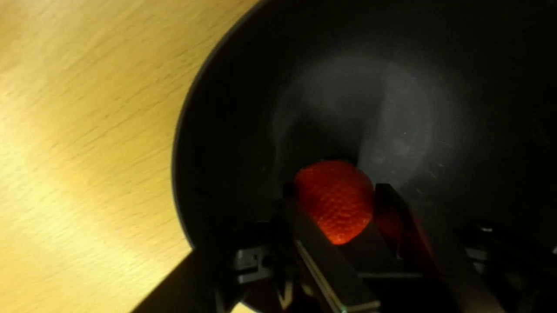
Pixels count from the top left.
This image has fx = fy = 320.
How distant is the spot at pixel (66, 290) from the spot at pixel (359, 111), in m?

Roughly 0.255 meters

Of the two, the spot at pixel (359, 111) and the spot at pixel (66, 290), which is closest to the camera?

The spot at pixel (359, 111)

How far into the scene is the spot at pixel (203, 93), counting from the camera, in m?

Roughly 0.119 meters

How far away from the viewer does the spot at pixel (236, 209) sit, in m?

Roughly 0.174 meters

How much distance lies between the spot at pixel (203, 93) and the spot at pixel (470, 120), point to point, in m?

Roughly 0.140 meters

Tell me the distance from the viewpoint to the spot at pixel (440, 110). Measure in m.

Roughly 0.176 meters

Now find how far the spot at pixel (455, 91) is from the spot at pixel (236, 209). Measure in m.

Roughly 0.132 meters

